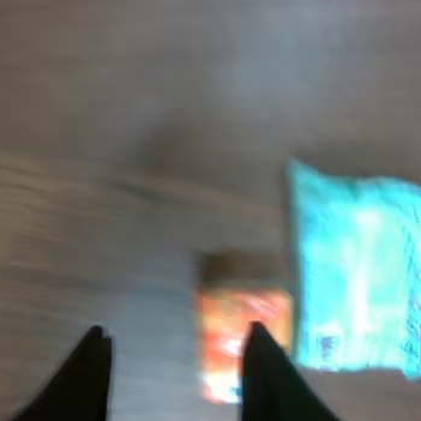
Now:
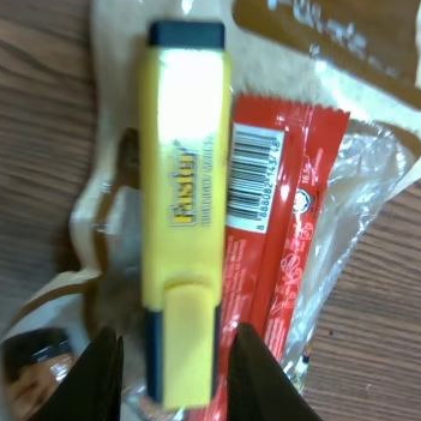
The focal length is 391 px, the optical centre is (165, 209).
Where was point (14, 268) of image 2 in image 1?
out of view
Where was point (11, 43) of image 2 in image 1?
out of view
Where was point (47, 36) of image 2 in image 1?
out of view
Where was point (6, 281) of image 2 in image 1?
out of view
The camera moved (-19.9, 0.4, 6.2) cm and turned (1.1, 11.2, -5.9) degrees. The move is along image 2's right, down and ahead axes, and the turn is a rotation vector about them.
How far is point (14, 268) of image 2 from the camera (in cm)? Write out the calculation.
In image 1: out of view, so can't triangulate
Depth: about 16.3 cm
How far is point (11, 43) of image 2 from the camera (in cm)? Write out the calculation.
In image 1: out of view, so can't triangulate
Depth: about 14.4 cm
